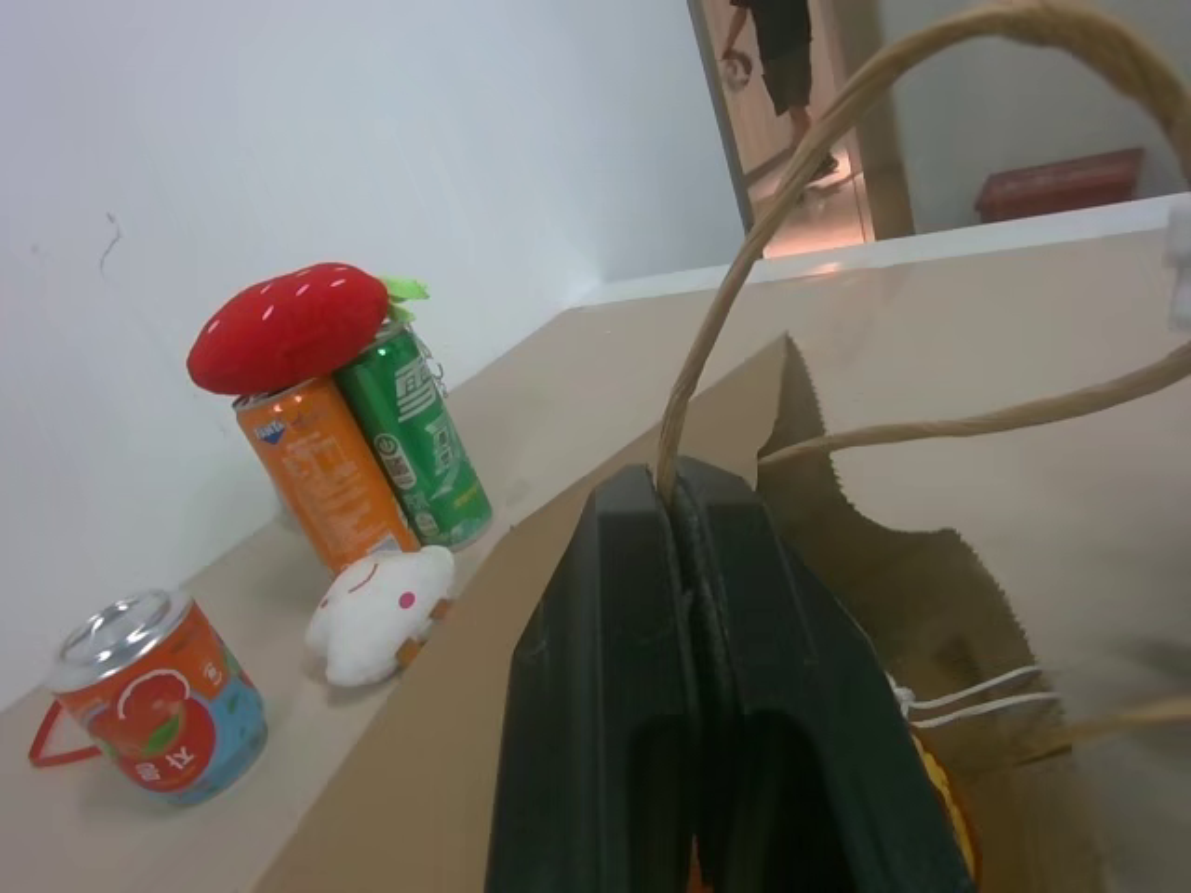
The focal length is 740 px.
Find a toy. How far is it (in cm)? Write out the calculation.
Position in the image: (374, 618)
Endpoints: (329, 682), (426, 547)
Size in pixels = sqrt((426 - 329)^2 + (682 - 547)^2) = 166 px
True size ≈ 8.5 cm
Depth = focal length * true size / size in pixels = 740 * 8.5 / 166 = 37.9 cm
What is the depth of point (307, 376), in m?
0.412
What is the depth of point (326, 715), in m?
0.371
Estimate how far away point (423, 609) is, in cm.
38.5
